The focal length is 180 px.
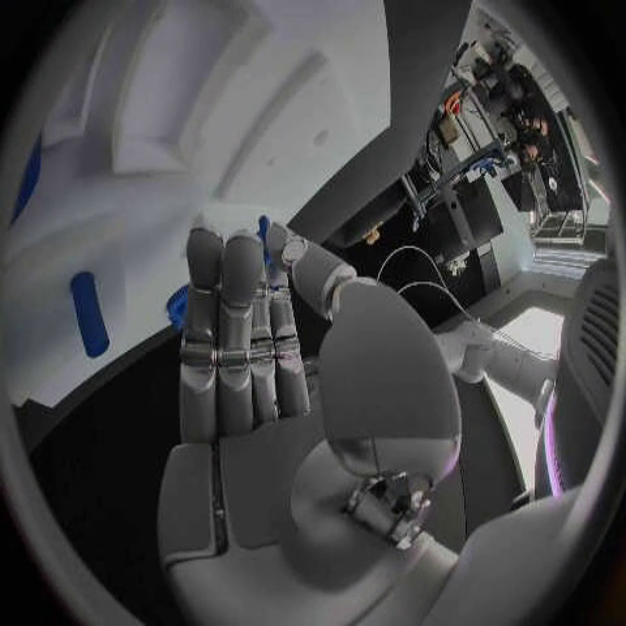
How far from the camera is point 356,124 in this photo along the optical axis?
0.14 metres

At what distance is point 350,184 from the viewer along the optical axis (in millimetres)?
300

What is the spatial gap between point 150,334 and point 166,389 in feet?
0.46

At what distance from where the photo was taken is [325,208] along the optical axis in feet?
1.13

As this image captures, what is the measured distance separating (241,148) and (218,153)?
18 millimetres

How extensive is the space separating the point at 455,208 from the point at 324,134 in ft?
3.53

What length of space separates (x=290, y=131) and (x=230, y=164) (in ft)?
0.16

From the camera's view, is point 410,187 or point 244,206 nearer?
point 244,206

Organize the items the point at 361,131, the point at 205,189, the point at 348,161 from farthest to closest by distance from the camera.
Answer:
the point at 348,161 > the point at 361,131 > the point at 205,189

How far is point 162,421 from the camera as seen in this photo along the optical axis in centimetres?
25.8

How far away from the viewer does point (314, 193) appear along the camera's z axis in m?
0.24

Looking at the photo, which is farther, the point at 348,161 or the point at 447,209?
the point at 447,209

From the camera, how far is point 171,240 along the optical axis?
0.11 m

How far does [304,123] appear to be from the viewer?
10.1 cm

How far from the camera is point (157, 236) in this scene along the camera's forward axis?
0.317 ft

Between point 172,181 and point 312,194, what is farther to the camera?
point 312,194

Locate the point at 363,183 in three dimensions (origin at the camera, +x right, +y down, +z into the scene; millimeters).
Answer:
(122, -229, 338)

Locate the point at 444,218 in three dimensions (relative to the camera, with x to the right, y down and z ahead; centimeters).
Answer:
(82.3, -45.4, 81.3)

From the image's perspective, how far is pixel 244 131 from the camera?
0.08 metres

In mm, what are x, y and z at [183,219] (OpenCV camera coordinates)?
(-97, -57, 108)

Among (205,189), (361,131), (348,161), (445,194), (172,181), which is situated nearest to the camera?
(172,181)

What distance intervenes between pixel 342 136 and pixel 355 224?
4.416 ft

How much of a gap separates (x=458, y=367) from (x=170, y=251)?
555 mm
